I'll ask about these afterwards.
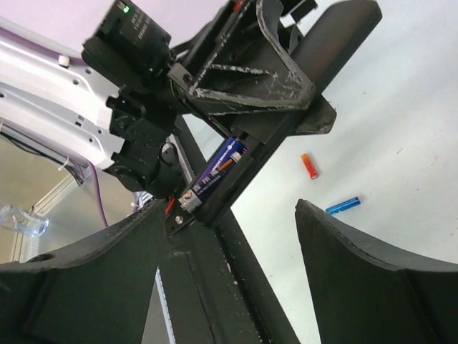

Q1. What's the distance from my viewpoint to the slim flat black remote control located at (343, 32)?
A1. 15.0 cm.

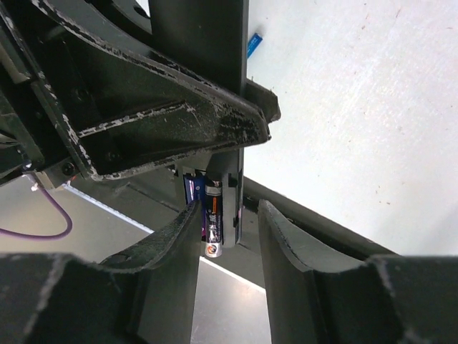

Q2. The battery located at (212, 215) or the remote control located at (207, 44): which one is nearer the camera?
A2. The remote control.

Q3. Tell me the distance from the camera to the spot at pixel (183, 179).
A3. 15.0 cm.

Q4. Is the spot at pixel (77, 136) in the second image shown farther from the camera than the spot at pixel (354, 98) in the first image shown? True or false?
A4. False.

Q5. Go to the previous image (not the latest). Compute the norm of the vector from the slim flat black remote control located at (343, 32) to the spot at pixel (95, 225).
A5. 64.5 cm.

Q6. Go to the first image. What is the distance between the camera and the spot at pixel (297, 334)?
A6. 32.2 cm.

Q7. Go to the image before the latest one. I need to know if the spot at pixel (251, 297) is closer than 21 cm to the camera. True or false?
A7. False.

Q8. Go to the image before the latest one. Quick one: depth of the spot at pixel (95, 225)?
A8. 63.8 cm.

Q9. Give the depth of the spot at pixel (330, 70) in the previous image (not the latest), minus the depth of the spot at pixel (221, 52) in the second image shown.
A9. 3.9 cm.

